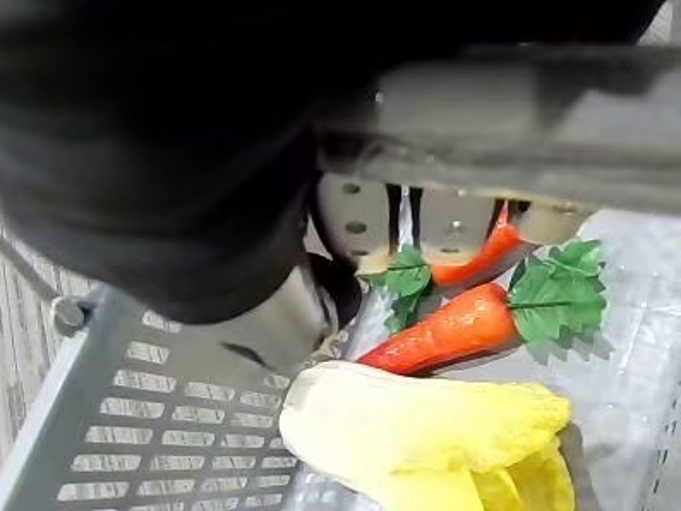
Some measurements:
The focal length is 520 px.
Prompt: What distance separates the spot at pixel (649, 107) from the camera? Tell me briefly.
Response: The depth of the spot at pixel (649, 107) is 5.2 cm.

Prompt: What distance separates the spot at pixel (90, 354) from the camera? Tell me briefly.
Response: The depth of the spot at pixel (90, 354) is 25.7 cm.

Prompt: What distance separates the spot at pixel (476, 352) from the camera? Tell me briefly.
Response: The depth of the spot at pixel (476, 352) is 33.0 cm.

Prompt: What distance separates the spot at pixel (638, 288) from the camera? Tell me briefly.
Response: The depth of the spot at pixel (638, 288) is 30.4 cm.

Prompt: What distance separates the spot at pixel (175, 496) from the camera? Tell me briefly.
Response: The depth of the spot at pixel (175, 496) is 30.7 cm.

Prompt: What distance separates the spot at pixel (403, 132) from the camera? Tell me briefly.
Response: The depth of the spot at pixel (403, 132) is 6.5 cm.

